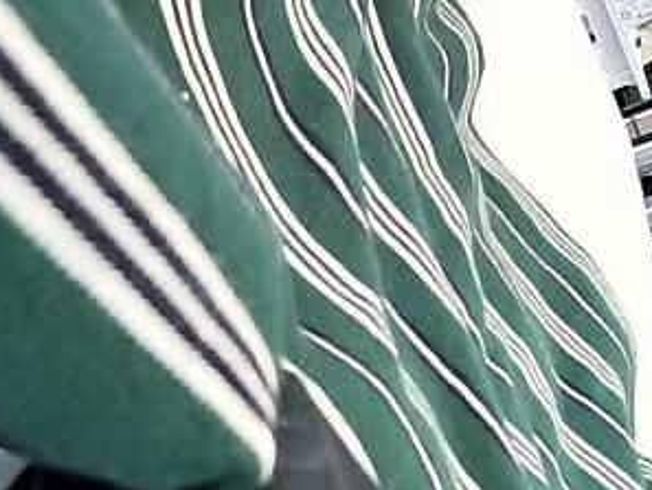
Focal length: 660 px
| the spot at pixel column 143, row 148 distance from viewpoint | 6 cm |
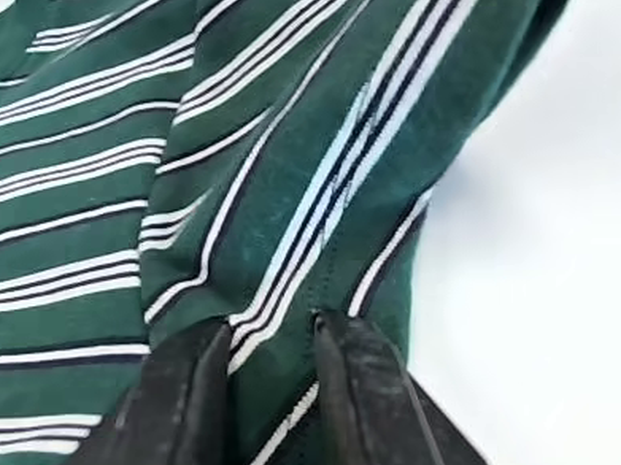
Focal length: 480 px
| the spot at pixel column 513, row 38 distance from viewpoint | 10 cm |
